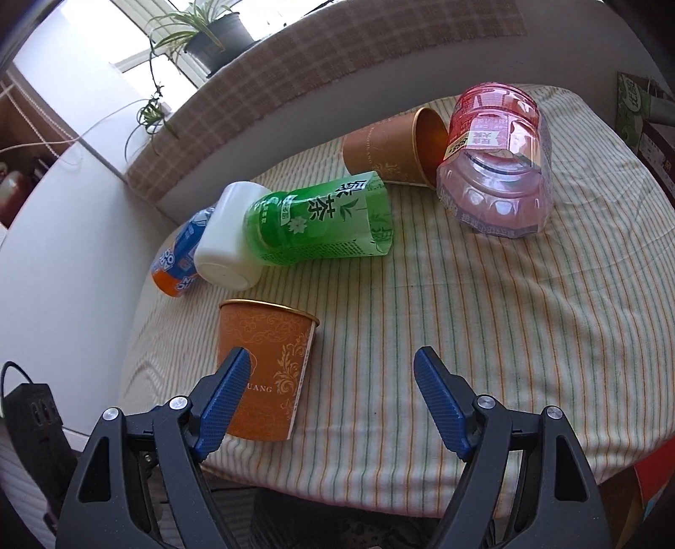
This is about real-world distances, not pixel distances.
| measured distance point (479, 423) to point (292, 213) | 0.168 m. |
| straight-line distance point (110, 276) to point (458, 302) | 0.657 m. |
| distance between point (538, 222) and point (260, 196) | 0.235 m. |
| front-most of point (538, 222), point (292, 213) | Point (538, 222). |
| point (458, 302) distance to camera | 0.150 m. |
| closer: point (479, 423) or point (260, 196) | Point (479, 423). |
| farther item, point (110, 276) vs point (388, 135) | Point (110, 276). |
